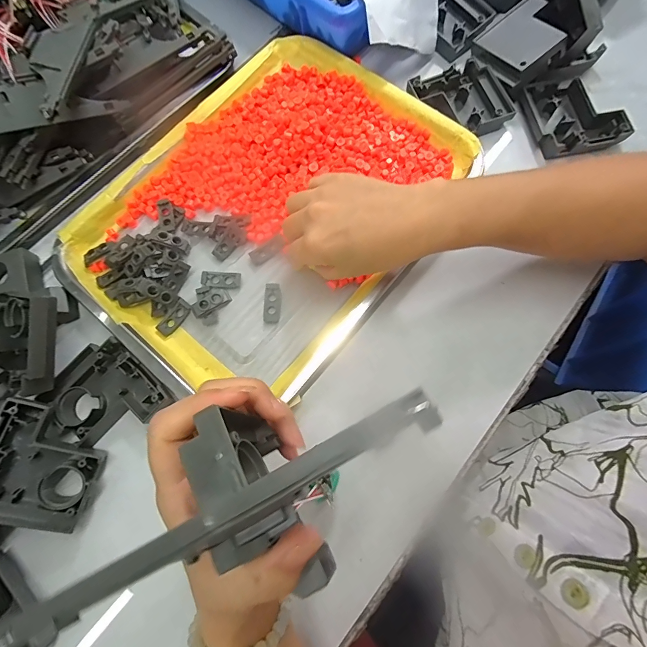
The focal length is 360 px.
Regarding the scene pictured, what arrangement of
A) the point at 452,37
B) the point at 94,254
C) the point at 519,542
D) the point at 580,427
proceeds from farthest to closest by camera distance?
1. the point at 452,37
2. the point at 94,254
3. the point at 580,427
4. the point at 519,542

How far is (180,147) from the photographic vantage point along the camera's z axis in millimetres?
350

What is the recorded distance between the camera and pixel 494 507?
0.828 ft

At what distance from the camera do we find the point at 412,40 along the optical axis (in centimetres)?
35.2

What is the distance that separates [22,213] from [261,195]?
214 mm

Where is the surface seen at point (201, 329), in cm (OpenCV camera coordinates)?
(-10.7, 0.5, 31.6)

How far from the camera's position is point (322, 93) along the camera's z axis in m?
0.36

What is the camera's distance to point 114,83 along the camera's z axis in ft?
1.11

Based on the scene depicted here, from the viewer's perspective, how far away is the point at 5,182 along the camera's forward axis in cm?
31.1

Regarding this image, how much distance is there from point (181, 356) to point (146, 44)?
30.2cm

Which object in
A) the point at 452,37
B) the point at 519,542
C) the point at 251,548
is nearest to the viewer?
the point at 251,548

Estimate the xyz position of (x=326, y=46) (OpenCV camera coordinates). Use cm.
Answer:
(0.3, -29.0, 37.4)

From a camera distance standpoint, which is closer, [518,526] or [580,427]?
[518,526]

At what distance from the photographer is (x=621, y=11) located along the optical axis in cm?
40.3

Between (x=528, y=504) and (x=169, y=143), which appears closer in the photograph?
(x=528, y=504)

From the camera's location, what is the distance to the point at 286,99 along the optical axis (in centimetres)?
36.3

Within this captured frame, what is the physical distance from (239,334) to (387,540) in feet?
0.67

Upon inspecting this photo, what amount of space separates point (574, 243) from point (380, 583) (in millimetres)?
302

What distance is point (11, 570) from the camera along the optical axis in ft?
0.87

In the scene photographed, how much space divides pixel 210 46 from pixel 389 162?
8.86 inches

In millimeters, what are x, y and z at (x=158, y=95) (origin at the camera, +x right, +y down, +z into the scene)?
(-168, -233, 365)

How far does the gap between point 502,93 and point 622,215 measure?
0.607 feet
